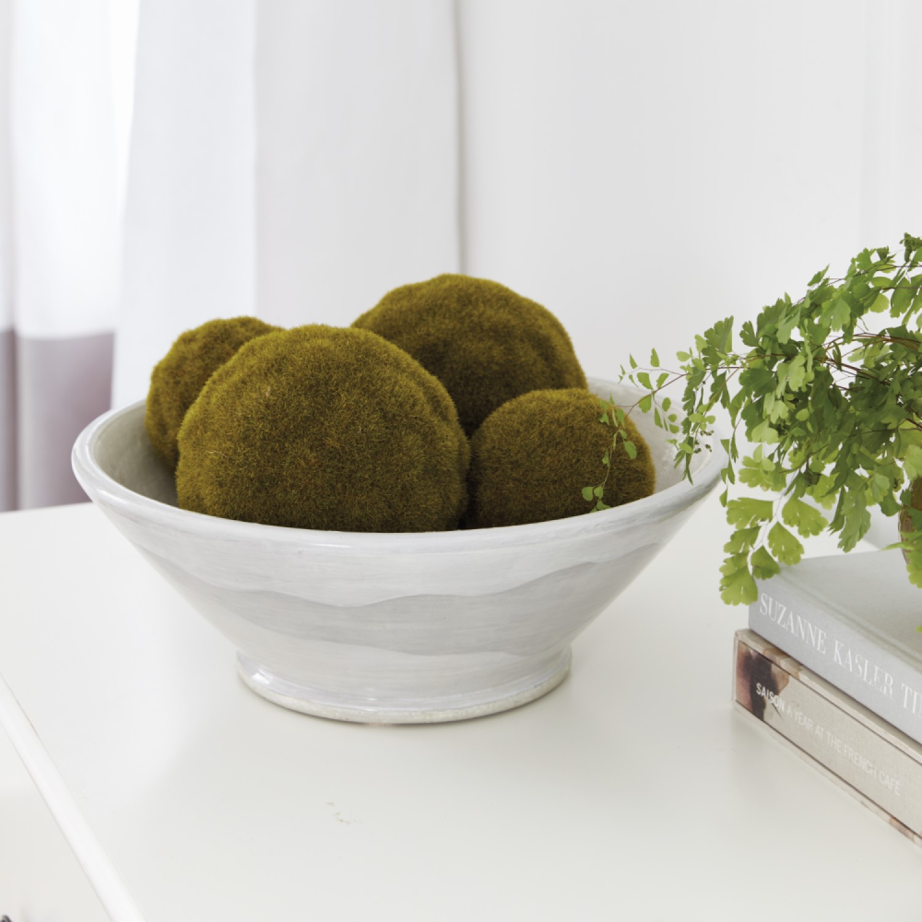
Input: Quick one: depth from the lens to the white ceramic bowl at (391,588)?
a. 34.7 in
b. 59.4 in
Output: a
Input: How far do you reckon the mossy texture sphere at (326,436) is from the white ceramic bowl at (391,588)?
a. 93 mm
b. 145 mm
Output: a
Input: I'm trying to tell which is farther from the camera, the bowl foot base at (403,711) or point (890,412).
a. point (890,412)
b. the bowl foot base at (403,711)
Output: b
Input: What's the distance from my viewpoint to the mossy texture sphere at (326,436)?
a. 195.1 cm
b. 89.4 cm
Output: b
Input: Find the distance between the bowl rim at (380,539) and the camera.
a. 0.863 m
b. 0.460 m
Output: a
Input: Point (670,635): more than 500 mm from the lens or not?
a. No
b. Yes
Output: b
